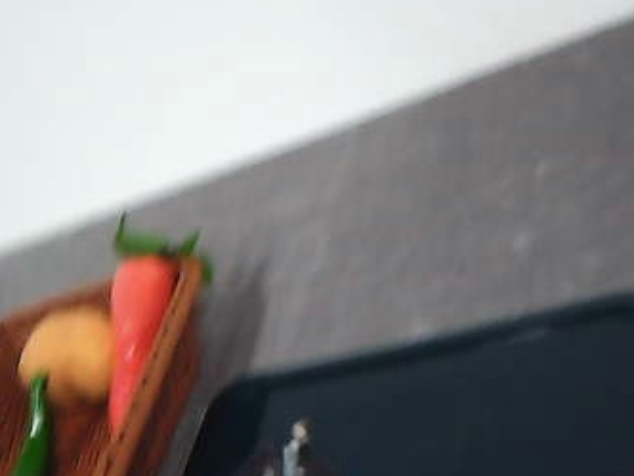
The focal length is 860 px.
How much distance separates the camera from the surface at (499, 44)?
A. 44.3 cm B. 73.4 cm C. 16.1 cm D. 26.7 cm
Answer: B.
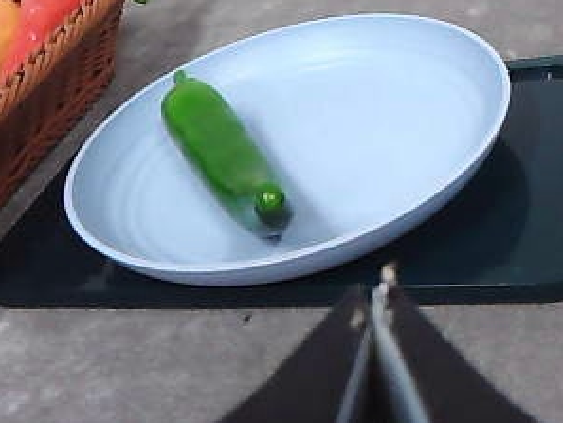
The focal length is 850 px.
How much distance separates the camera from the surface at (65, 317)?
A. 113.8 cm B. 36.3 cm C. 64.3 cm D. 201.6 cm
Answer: B.
